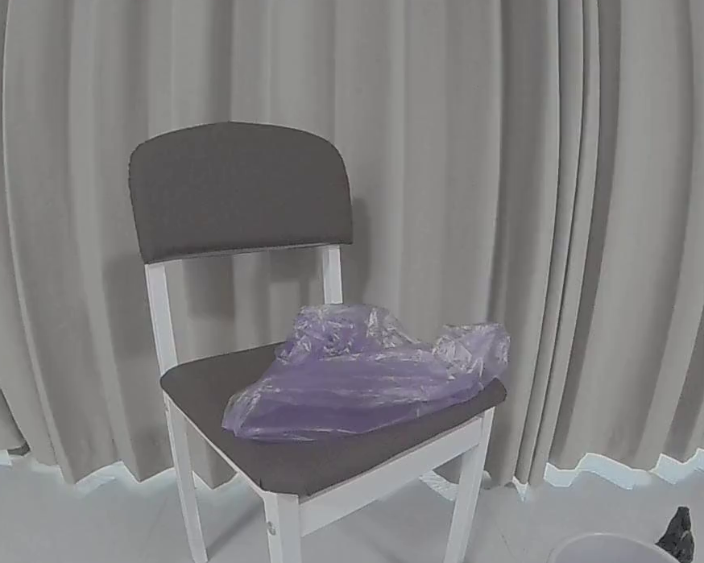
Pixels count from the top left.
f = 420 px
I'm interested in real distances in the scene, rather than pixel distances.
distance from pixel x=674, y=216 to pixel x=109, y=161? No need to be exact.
~133 centimeters

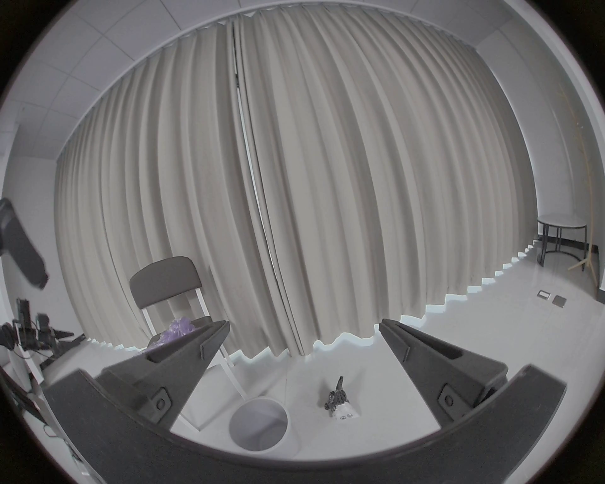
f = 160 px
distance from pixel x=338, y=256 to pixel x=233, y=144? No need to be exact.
~90 centimeters

